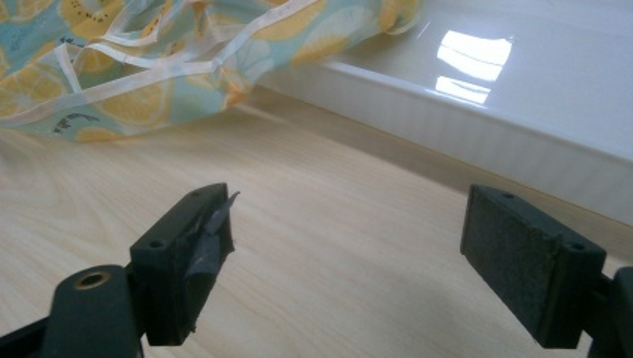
Query: Tell me the distance from the camera to the cloth @ (141,51).
Result: Approximately 20.2 centimetres.
Query: depth from camera for the spot at pixel (78,288)
Result: 5.9 centimetres, roughly.
Query: Checking: how far is the spot at pixel (197,117) from my camera right now?
Result: Looks like 18.9 centimetres.
Query: I want to know how far the spot at pixel (505,205) is from the camera.
Result: Around 8.1 centimetres.
Query: Say the depth of the spot at pixel (447,24).
Result: The camera is 21.2 centimetres from the spot at pixel (447,24).
Query: Measure how much further back the spot at pixel (60,164) is relative to the spot at pixel (614,81).
Result: Estimated 4.0 centimetres.
